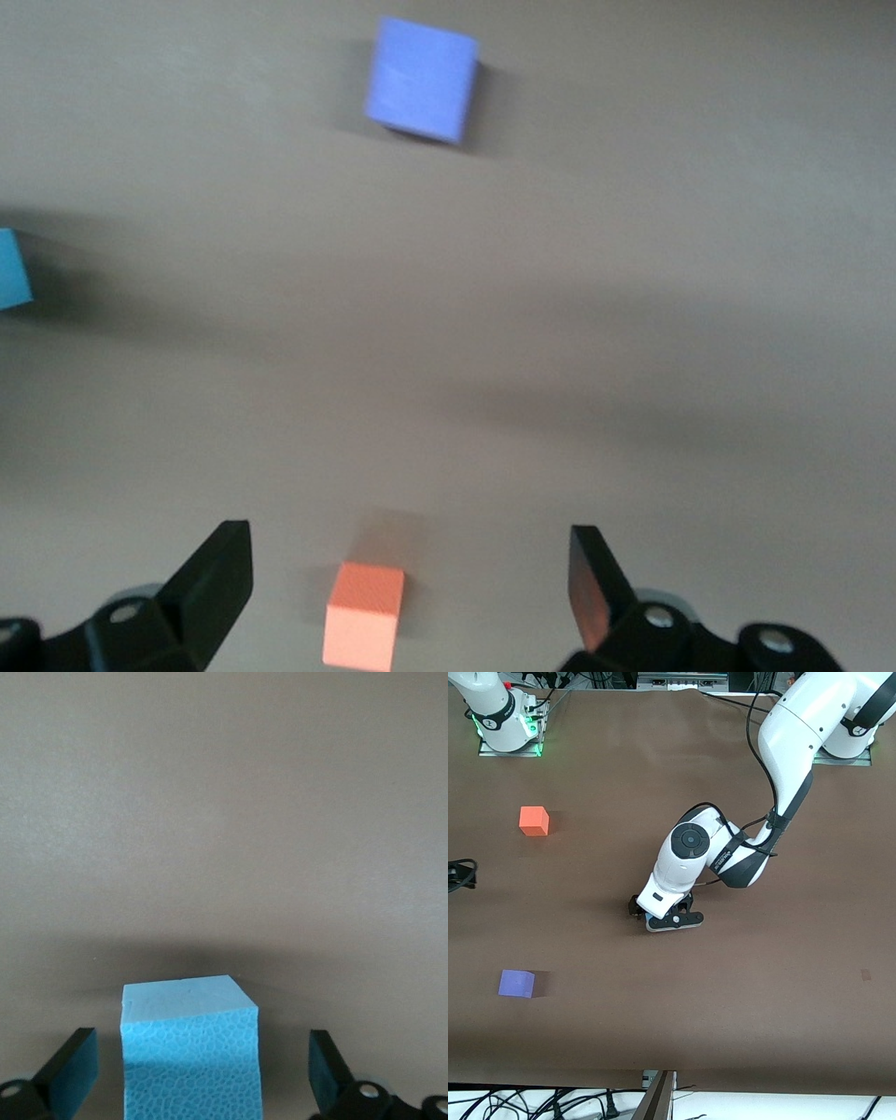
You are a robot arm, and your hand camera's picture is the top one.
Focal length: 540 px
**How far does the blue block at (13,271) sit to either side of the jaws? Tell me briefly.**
Just about 337 mm left.

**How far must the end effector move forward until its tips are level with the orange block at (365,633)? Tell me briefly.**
About 279 mm.

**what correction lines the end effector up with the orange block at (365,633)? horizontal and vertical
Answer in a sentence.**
Shift it 62 mm left and 230 mm down.

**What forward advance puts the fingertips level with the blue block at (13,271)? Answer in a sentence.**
It's 280 mm.

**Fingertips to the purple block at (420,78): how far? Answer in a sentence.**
I'd put it at 284 mm.

